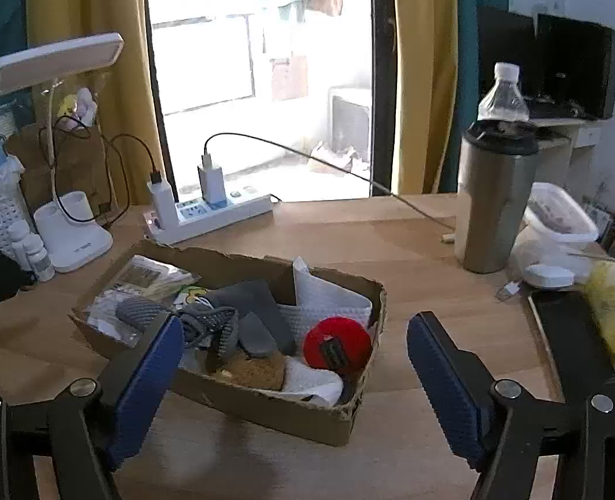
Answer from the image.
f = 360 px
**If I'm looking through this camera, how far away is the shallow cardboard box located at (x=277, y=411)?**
around 21.9 centimetres

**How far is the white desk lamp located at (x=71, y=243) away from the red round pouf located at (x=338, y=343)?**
around 41.5 centimetres

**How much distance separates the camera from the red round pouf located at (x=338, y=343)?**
around 25.2 centimetres

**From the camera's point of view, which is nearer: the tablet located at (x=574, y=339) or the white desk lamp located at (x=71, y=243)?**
the tablet

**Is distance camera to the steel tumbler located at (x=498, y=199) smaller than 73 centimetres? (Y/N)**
Y

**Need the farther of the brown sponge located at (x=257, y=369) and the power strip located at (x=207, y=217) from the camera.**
the power strip

